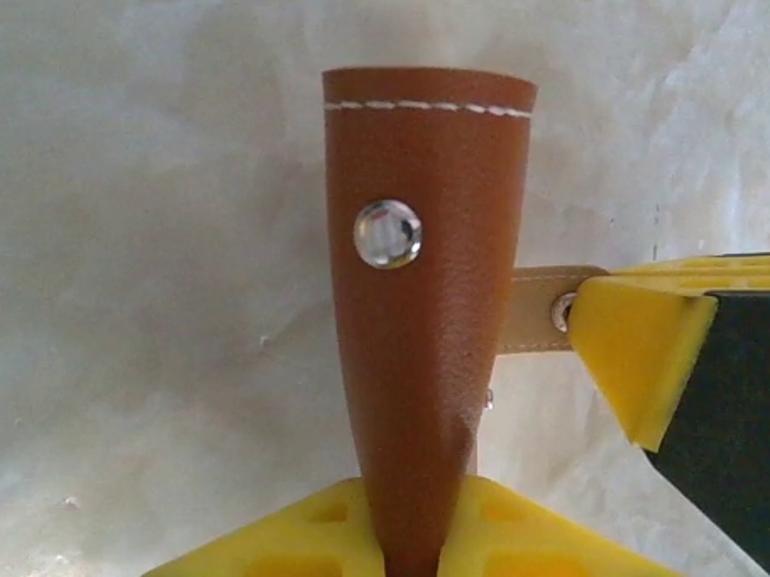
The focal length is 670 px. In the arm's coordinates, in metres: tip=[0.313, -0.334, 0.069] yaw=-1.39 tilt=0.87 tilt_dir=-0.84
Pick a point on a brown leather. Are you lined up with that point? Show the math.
Brown leather: at (527, 332)
Where the gripper would land if lowered vertically: (223, 439)
Gap right in the image ≈ 0.067 m
Gap up in the image ≈ 0.017 m
Image right, in the arm's axes = (cos(yaw), sin(yaw)) = (cos(-1.39), sin(-1.39)) = (0.180, -0.984)
Image up, in the arm's axes = (-sin(yaw), cos(yaw)) = (0.984, 0.180)
Move = gap right × image right + gap up × image up = 0.067 × (0.180, -0.984) + 0.017 × (0.984, 0.180) = (0.029, -0.063) m
New position = tip + move = (0.313, -0.334) + (0.029, -0.063) = (0.342, -0.397) m
Length of the move = √(0.029² + (-0.063)²) = 0.069 m
Lined up (within 0.02 m)? 0.069 ≥ 0.02, so no
